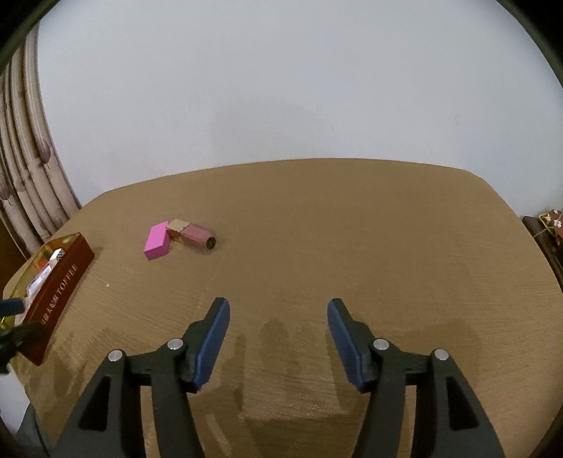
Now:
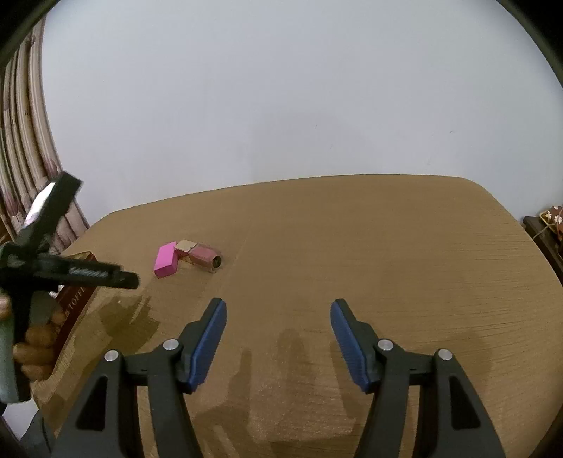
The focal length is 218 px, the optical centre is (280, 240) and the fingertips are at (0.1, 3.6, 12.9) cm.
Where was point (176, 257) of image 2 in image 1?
[168, 237]
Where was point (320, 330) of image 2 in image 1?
[316, 316]
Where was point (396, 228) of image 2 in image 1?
[397, 216]
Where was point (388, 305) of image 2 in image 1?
[386, 295]
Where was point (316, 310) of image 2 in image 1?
[313, 298]
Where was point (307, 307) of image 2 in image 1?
[303, 293]
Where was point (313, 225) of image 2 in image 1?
[311, 208]
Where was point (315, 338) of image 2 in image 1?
[311, 325]
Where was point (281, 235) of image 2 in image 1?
[279, 217]
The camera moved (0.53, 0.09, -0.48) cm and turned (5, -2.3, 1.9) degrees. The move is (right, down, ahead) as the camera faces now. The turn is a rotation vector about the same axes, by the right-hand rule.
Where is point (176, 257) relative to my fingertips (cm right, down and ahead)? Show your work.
Match in image 1: (168, 237)
Lens distortion: small
Without the rotation = (168, 237) rotated by (-5, 2.3, -1.9) degrees = (179, 259)
Shift in x = 179 - 176 = 3 px, too small to triangulate
Estimated depth ~ 30.3 cm
Right of the camera ~ -15.7 cm
Down from the camera ~ 2.6 cm
Offset = (right, down, depth) - fingertips = (-15.7, 2.6, 30.3) - (0.1, 3.6, 12.9) = (-15.8, -1.0, 17.4) cm
Would the fingertips close on that exact spot? no
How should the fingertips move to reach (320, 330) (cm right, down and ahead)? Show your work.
Match in image 1: (316, 316)
Lens distortion: small
Without the rotation = (316, 316) rotated by (-5, 2.3, -1.9) degrees = (329, 337)
Shift in x = 329 - 320 = 9 px, too small to triangulate
Estimated depth ~ 17.2 cm
Right of the camera ~ 3.4 cm
Down from the camera ~ 7.7 cm
Offset = (right, down, depth) - fingertips = (3.4, 7.7, 17.2) - (0.1, 3.6, 12.9) = (3.3, 4.1, 4.3) cm
Would the fingertips close on that exact spot? no
